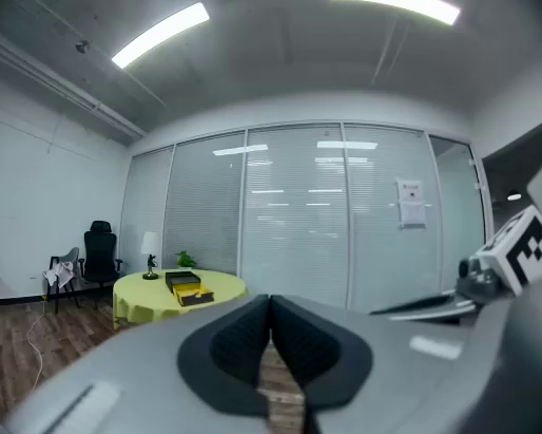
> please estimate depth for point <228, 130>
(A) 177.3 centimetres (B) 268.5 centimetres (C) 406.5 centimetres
A
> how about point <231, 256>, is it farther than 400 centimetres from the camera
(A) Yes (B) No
B
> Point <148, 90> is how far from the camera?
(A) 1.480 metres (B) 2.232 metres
A
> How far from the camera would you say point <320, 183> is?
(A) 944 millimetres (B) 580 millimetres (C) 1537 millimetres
C
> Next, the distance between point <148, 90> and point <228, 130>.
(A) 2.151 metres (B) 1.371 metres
B
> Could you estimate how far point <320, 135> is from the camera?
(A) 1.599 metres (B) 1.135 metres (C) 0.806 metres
A
